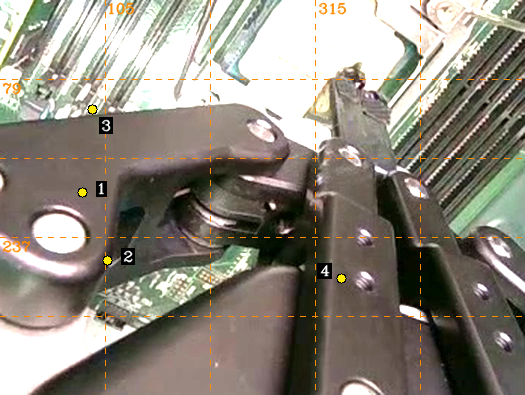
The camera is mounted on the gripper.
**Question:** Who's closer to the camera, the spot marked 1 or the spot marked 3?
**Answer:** The spot marked 1

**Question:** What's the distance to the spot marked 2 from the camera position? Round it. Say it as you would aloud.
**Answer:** Seven centimetres

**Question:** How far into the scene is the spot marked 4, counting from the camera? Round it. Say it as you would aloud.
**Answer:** Eight centimetres

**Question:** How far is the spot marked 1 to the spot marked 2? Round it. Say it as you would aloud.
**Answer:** One centimetre

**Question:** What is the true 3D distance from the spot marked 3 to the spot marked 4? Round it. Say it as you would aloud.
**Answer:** Fourteen centimetres

